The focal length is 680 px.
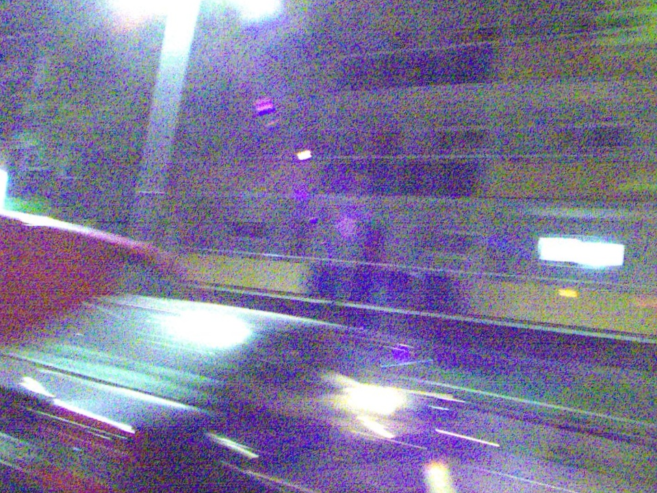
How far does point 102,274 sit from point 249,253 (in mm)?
14133

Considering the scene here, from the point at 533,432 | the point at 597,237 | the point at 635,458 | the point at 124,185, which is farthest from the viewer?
the point at 124,185

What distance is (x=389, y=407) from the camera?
411 cm

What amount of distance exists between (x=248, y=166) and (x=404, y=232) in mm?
5135

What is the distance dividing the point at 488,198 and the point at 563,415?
7.66 m

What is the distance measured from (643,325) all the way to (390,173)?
23.5 ft

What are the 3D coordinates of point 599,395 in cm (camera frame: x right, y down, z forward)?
(433, 229, 1054)

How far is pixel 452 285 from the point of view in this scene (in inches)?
643

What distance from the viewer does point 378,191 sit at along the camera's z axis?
17.9 metres

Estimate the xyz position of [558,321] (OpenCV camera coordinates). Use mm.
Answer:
(5134, 1614, 14904)

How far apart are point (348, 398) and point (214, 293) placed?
728 inches

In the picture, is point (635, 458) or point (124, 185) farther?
point (124, 185)

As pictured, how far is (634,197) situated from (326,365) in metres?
12.5

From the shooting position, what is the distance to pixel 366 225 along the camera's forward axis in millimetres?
19563

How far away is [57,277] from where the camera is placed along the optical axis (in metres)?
5.30

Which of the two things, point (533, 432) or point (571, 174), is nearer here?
point (533, 432)

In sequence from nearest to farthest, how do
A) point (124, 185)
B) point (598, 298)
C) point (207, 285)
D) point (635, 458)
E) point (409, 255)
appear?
point (635, 458), point (598, 298), point (409, 255), point (207, 285), point (124, 185)

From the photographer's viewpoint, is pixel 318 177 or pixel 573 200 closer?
pixel 573 200

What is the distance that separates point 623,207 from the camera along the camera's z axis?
47.8 ft

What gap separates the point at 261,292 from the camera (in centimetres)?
1921

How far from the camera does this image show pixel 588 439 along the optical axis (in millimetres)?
8804

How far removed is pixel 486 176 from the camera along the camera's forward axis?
16.4m

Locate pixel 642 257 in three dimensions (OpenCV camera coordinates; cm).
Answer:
(723, 25, 1540)
